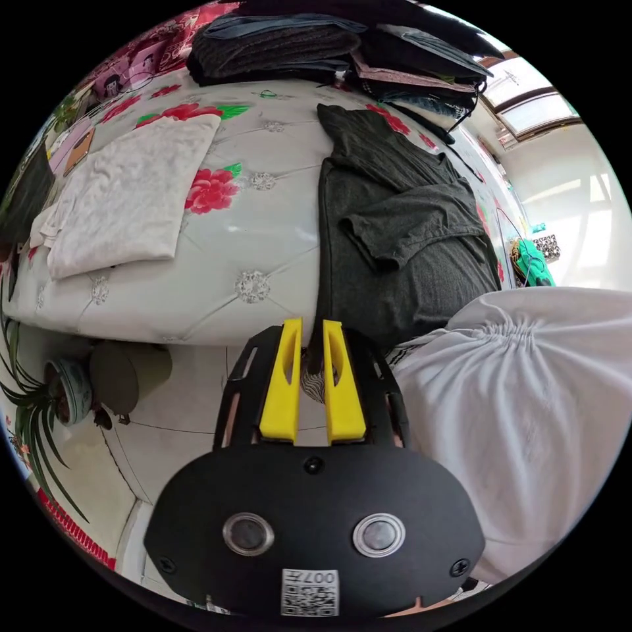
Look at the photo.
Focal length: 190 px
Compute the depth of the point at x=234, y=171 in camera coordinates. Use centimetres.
roughly 19.4 centimetres
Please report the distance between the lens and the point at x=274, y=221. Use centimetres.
roughly 20.8 centimetres
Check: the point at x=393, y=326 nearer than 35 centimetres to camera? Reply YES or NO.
YES
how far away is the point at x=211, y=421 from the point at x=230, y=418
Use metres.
roughly 1.175 metres
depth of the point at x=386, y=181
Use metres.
roughly 0.264 metres
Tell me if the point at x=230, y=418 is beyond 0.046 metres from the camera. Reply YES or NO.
YES
